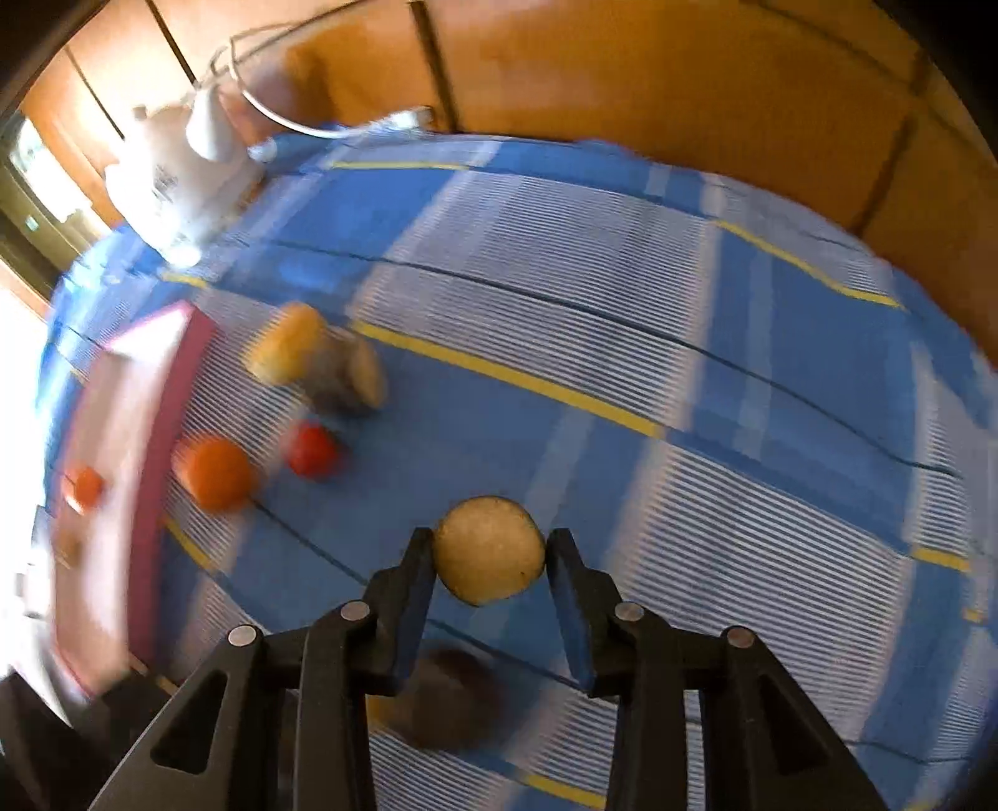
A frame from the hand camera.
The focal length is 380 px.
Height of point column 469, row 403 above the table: 0 millimeters
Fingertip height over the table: 19 millimeters
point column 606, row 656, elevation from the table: 68 millimeters
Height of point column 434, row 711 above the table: 24 millimeters
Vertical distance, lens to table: 151 millimeters
